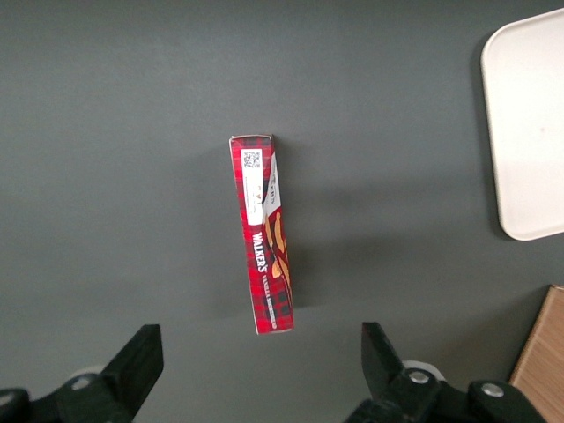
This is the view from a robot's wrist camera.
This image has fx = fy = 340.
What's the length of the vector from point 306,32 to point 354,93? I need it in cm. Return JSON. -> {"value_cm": 9.0}
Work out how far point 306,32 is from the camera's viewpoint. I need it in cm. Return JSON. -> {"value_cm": 39.2}
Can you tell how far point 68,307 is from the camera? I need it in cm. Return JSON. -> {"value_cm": 47.1}
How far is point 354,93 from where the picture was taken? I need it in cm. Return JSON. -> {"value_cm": 40.9}
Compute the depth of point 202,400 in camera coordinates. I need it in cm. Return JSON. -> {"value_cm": 50.9}
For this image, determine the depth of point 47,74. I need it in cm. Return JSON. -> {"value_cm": 40.0}
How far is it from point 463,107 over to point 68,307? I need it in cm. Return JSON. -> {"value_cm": 58.2}
